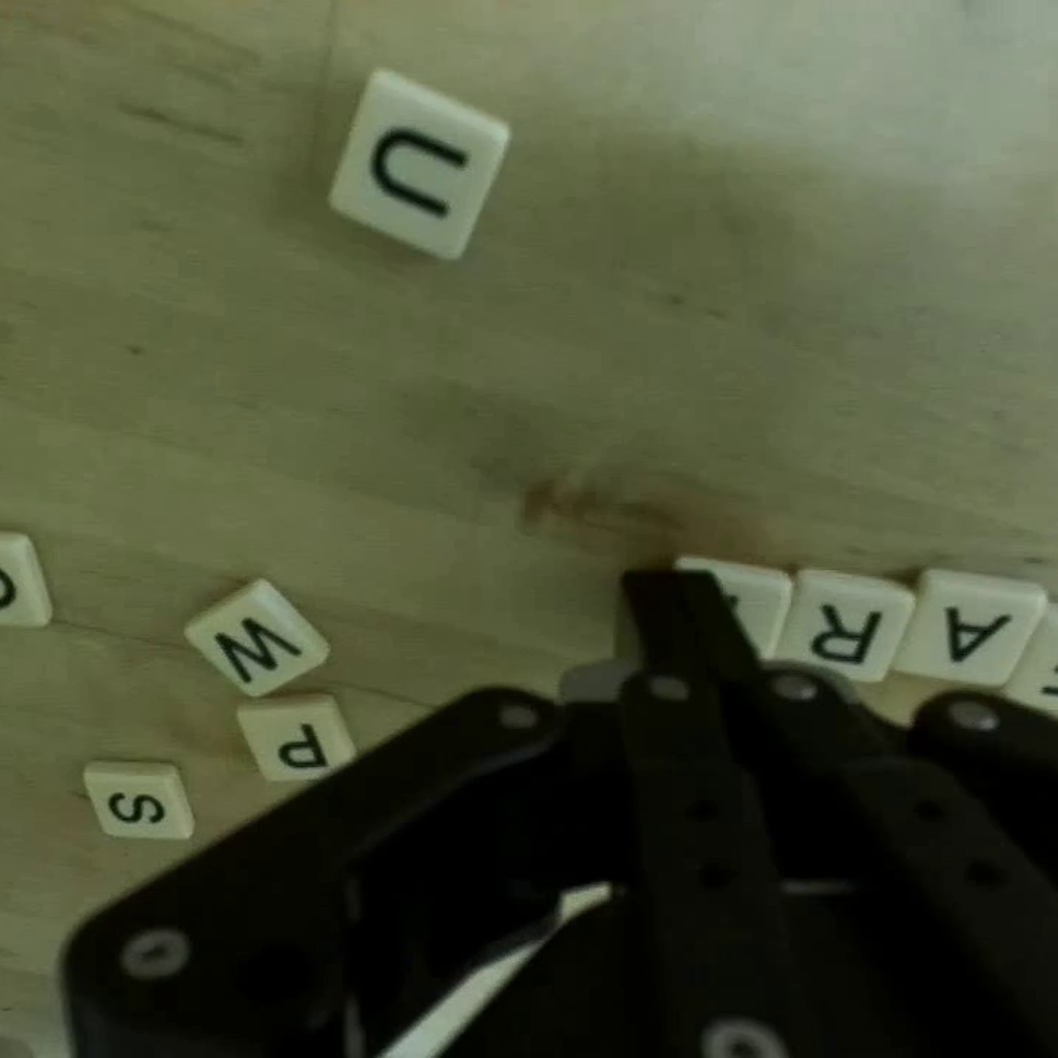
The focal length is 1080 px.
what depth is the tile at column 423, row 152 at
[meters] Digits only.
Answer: 0.136
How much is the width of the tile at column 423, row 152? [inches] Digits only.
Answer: 0.7
